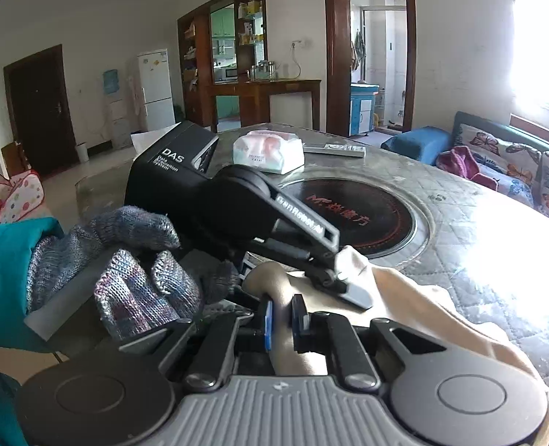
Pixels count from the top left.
what is distance of the point at (498, 349) to the camera
Report lengths in m. -> 0.13 metres.
Which has more distance from the camera: the point at (146, 315) or the point at (102, 138)? -> The point at (102, 138).
please estimate depth for the point at (419, 109)
Report lengths in m. -> 1.71 metres.
At what distance from the camera does the point at (266, 223) appear? Report lengths in m. -> 0.16 metres.
please estimate depth for the point at (441, 100)
Report lengths in m. -> 1.55 metres.
How far away does the point at (270, 47) sit from the point where this was shot? Report lengths in m. -> 2.52 metres.
